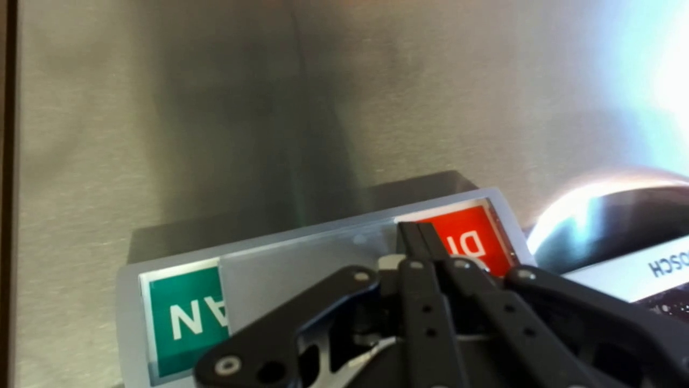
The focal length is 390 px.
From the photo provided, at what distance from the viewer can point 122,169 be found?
7.19 inches

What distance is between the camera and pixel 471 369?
8.5cm

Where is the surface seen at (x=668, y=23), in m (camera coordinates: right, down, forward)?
(0.247, -0.131, 0.302)

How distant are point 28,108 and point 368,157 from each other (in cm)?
16.6

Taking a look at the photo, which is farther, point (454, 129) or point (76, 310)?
point (454, 129)

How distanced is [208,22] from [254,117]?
0.07 meters

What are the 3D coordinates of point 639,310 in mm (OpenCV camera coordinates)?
(76, 30, 103)

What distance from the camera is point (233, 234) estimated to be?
17.9cm

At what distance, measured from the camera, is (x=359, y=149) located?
210 mm

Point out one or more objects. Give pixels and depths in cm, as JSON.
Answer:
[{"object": "grey-framed sign", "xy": [506, 216], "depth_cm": 19.4}, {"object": "grey cover", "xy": [301, 274], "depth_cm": 16.8}, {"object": "red label", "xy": [476, 236], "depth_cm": 19.1}, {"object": "green label", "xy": [186, 318], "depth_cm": 15.4}]

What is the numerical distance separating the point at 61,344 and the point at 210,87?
134 mm

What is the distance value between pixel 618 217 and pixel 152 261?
0.24 metres

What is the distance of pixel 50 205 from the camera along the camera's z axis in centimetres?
17.0

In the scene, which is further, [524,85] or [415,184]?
[524,85]

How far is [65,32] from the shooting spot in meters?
0.21

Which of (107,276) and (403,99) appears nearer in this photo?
(107,276)

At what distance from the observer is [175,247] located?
172mm

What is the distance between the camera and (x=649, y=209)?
0.23m
